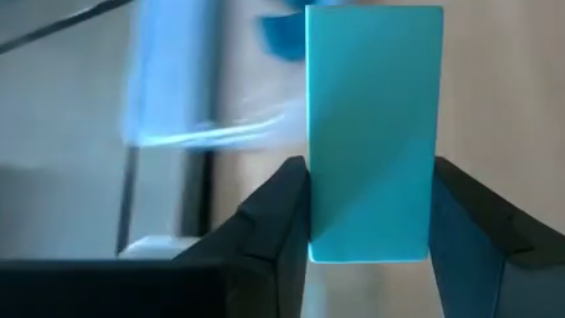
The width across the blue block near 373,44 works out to 2.7 centimetres.
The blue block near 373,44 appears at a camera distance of 8.8 centimetres.
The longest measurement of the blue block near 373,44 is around 5.6 centimetres.
